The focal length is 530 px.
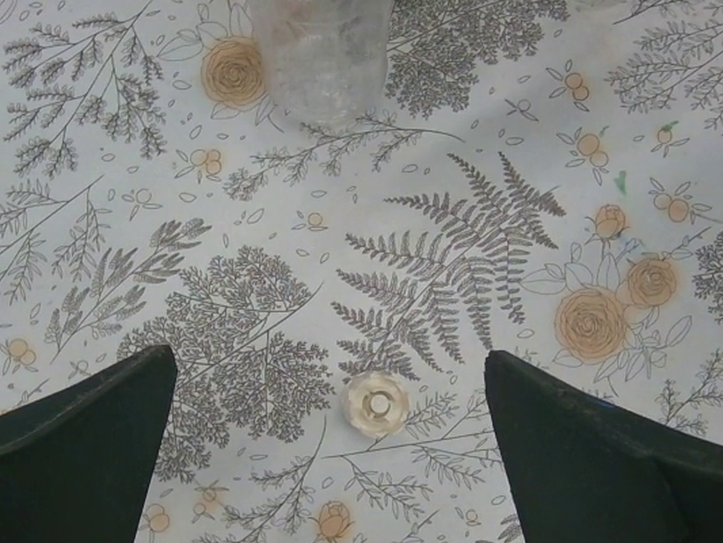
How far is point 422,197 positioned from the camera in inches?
11.58

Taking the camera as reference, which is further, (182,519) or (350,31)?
(350,31)

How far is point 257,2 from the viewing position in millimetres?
299

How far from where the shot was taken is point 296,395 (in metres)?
0.280

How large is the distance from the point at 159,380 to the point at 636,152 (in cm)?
28.0

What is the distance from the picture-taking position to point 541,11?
308 mm

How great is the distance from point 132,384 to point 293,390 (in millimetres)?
167

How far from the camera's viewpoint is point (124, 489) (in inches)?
4.45

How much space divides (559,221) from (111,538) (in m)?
0.263

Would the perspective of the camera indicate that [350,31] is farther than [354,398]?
Yes

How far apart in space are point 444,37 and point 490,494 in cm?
25.1

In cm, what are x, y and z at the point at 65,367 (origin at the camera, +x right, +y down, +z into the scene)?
(-15.9, 5.1, 27.5)

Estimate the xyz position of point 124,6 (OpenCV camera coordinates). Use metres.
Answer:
(-0.133, -0.148, 0.295)

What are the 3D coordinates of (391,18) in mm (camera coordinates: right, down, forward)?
(16, -140, 302)

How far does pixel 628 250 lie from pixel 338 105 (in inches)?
6.99

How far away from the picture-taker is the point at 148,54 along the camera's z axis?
293 mm

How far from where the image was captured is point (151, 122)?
0.290 metres

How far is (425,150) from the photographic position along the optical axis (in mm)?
297

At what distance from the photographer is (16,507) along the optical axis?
0.075m

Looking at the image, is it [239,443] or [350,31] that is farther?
[350,31]

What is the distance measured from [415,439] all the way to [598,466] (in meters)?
0.204
